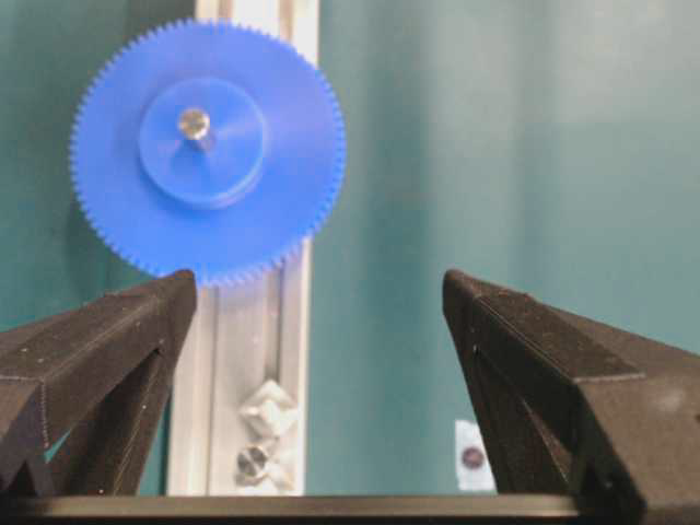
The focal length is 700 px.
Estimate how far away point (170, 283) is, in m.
0.15
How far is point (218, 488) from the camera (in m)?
0.31
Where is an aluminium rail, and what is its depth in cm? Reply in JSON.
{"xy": [258, 329], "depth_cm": 32.9}
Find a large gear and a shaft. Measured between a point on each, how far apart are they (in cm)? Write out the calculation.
Large gear: pixel (208, 152), depth ≈ 29.6 cm
Shaft: pixel (195, 121), depth ≈ 28.1 cm
Gap in the image plane ≈ 1.0 cm
Depth gap = 29.6 - 28.1 = 1.5 cm
Distance = √(gap in the image plane² + depth gap²) = √(1.0² + 1.5²) = 1.8 cm
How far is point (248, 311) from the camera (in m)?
0.33
